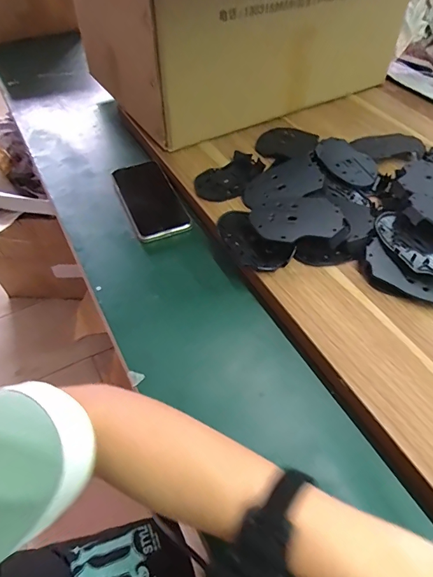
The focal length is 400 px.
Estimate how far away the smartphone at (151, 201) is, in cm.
60.5
